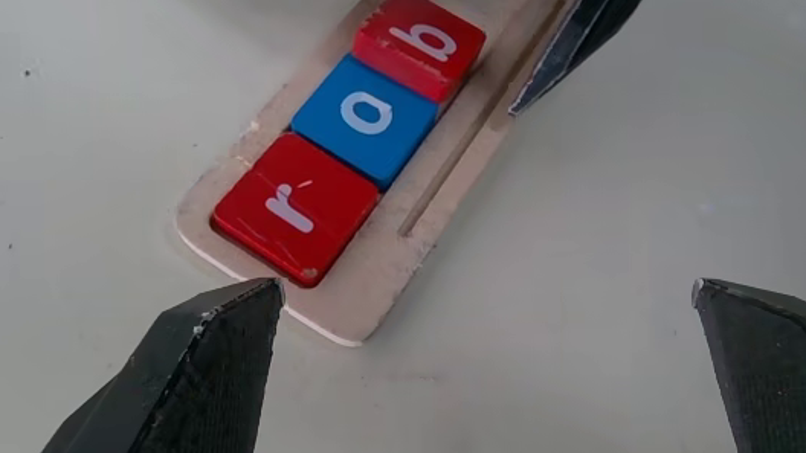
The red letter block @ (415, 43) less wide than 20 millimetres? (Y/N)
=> N
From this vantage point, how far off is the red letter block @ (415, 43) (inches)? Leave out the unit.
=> 6.7
